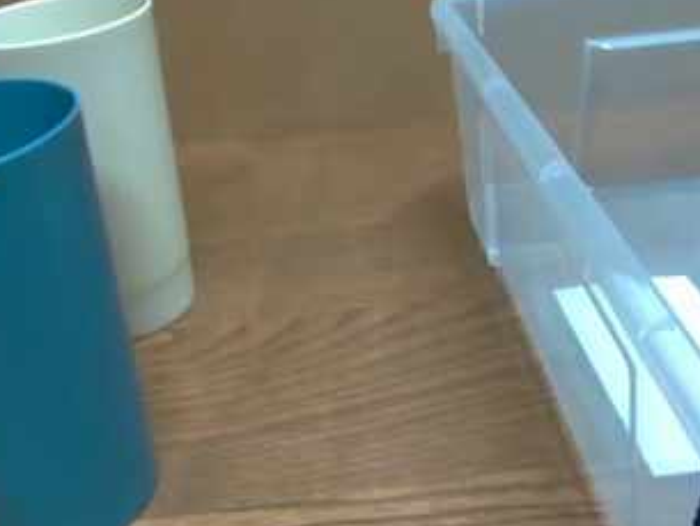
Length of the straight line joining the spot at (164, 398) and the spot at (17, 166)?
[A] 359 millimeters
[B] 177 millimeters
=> [B] 177 millimeters
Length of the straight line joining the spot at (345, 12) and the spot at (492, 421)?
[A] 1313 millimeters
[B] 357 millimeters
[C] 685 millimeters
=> [B] 357 millimeters
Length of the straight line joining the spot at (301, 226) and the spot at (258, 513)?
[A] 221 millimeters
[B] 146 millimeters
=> [A] 221 millimeters
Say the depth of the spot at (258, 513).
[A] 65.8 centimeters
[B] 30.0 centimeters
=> [B] 30.0 centimeters
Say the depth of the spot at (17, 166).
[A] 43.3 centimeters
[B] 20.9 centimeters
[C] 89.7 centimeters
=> [B] 20.9 centimeters
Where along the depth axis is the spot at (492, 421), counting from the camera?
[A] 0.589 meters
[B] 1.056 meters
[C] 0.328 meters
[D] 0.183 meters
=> [C] 0.328 meters
